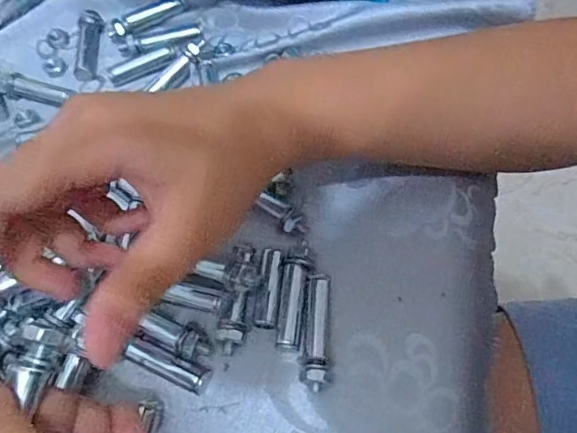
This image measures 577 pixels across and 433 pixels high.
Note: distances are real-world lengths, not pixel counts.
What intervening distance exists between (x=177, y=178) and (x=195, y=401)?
4.56 inches

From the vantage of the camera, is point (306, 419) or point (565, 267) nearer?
point (306, 419)

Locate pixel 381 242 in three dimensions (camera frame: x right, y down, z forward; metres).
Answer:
(0.048, 0.014, 0.260)

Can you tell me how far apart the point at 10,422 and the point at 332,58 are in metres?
0.19

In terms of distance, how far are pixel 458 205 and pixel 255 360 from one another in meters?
0.13

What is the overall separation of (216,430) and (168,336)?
0.05m

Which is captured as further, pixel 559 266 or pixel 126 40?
pixel 559 266

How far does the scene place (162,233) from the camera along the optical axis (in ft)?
0.56

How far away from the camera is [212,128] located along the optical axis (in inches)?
7.16

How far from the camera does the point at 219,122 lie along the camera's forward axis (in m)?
0.18

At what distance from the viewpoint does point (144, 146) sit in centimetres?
16.6

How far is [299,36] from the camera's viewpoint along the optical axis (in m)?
0.32

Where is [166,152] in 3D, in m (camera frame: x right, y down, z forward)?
(-0.041, -0.021, 0.171)

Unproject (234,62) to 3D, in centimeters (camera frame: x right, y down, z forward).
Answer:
(-3.4, -9.8, 32.2)

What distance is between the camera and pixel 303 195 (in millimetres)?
278

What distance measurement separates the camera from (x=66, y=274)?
193 mm

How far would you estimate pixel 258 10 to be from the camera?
33.6 cm

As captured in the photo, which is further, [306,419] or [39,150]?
[306,419]

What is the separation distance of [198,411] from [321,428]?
57mm

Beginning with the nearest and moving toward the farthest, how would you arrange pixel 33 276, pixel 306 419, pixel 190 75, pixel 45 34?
1. pixel 33 276
2. pixel 306 419
3. pixel 190 75
4. pixel 45 34

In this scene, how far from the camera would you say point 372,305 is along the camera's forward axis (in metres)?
0.25

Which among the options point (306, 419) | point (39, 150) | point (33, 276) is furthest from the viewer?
point (306, 419)

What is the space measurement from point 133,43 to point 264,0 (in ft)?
0.30
